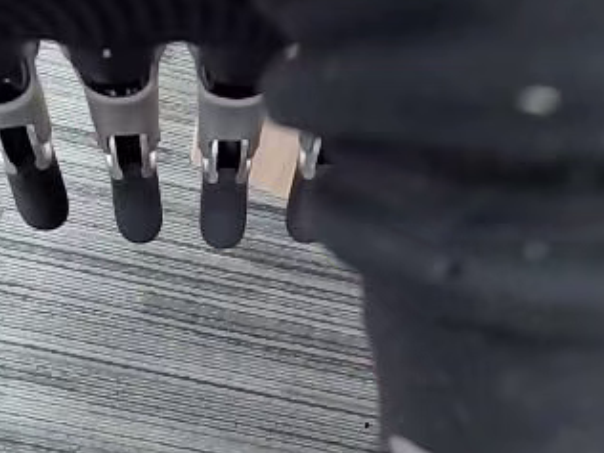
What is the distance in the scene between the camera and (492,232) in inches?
1.89

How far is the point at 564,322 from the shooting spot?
0.156 ft

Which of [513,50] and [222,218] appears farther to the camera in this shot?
[222,218]

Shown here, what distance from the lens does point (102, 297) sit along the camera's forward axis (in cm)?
52.7

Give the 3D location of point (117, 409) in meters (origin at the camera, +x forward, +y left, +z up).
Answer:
(0.487, 0.164, -0.163)

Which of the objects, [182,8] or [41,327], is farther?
[41,327]

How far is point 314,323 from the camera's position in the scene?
566mm

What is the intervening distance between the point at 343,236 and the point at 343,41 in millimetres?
16

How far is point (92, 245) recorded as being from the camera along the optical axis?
1.792 feet

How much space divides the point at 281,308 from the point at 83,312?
191 millimetres

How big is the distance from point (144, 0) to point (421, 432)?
5.8cm

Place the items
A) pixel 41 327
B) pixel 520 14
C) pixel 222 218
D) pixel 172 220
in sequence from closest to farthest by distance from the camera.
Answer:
1. pixel 520 14
2. pixel 222 218
3. pixel 41 327
4. pixel 172 220

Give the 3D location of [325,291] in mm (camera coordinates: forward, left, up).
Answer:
(584, -24, -65)

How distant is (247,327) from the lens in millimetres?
548

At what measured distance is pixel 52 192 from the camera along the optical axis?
0.581 ft

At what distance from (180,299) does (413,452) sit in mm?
503

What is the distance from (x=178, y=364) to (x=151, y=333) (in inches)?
1.53

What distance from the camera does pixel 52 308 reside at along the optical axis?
511 millimetres

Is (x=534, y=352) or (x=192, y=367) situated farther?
(x=192, y=367)

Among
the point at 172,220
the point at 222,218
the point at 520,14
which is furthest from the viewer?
the point at 172,220

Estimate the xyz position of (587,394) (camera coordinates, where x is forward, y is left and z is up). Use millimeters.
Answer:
(50, -23, -14)

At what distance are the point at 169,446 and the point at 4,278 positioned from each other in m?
0.222

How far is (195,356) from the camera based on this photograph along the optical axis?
1.720ft
